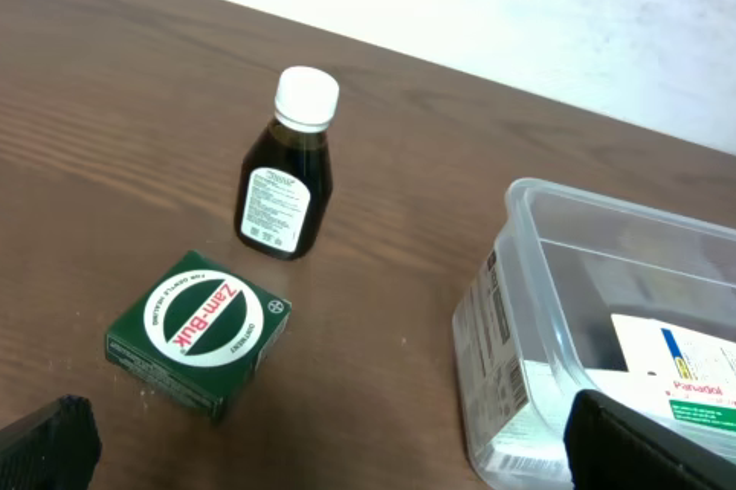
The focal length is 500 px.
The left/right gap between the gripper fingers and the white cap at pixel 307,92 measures 6 millimetres to the left.
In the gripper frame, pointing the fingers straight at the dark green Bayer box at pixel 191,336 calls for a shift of 59 millimetres to the left and 67 millimetres down.
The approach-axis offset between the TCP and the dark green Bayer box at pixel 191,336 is 116 millimetres.
